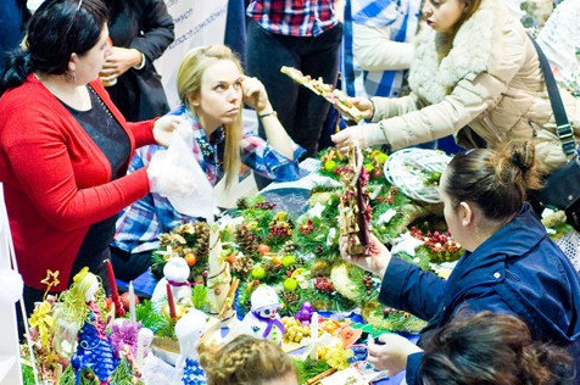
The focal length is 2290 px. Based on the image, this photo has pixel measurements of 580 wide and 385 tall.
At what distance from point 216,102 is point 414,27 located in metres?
3.14

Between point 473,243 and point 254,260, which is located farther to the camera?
point 254,260

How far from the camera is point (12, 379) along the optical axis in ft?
18.7

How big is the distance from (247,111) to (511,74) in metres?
3.89

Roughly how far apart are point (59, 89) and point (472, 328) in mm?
2985

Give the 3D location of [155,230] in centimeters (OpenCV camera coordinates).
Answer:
(-53, 15, 897)

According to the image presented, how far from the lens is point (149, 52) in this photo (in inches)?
386

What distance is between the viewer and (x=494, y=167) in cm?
564

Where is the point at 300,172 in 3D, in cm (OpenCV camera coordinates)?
(4, -8, 906)

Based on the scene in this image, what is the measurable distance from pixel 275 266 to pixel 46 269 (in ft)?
2.80

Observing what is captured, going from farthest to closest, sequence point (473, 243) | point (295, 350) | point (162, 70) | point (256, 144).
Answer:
1. point (162, 70)
2. point (256, 144)
3. point (295, 350)
4. point (473, 243)

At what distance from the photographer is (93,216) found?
283 inches

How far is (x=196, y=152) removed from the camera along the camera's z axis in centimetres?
847

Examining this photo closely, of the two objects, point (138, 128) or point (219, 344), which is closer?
point (219, 344)

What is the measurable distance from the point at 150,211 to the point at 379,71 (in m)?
2.62

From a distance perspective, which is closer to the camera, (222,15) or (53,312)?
(53,312)

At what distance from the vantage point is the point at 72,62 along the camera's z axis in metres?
7.08

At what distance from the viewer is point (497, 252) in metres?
5.56

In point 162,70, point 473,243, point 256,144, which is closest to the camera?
point 473,243

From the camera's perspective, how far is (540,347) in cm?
453

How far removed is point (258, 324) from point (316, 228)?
1.11 metres

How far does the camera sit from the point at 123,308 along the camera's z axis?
7.07m

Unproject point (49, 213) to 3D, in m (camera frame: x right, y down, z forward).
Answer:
(-0.74, 0.07, 7.07)
